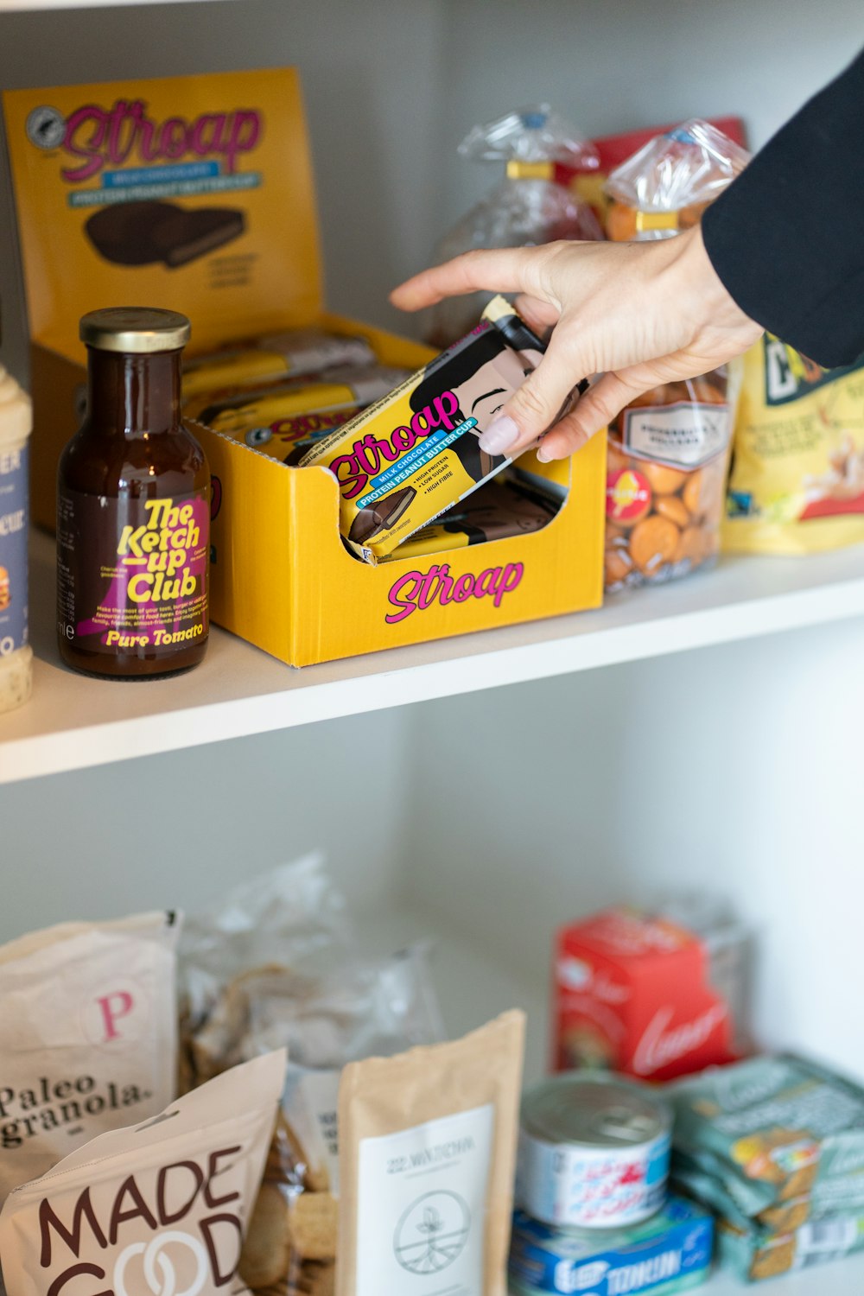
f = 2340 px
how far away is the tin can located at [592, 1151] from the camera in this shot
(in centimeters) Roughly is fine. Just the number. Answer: 122
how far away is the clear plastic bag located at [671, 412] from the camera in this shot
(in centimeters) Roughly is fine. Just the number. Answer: 114
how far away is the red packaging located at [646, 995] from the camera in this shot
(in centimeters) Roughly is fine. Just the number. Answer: 135
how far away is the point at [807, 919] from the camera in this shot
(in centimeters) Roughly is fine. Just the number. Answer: 135
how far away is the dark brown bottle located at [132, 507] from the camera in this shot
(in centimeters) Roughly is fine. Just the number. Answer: 98
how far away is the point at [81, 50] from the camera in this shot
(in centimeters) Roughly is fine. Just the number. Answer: 123
